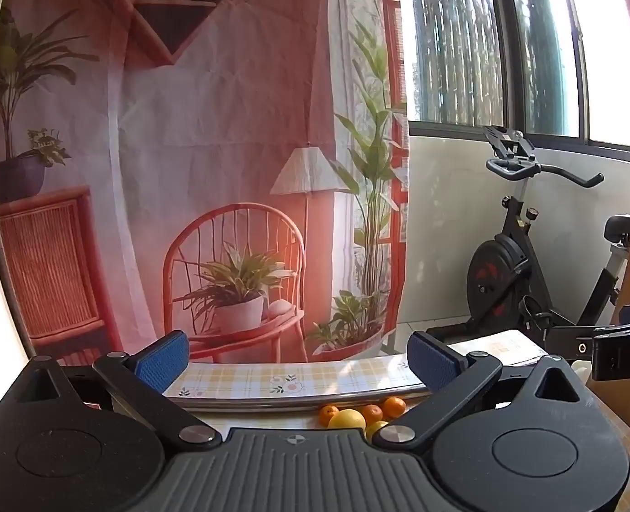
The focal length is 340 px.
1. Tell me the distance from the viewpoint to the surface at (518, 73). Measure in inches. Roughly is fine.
~58 inches.
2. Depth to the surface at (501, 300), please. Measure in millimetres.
~1336 millimetres.
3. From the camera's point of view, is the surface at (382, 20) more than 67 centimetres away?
Yes.
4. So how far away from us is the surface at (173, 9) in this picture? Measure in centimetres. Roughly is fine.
~54 centimetres.
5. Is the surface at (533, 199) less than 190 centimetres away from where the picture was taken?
Yes.
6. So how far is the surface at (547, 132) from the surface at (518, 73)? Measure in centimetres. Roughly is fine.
~39 centimetres.
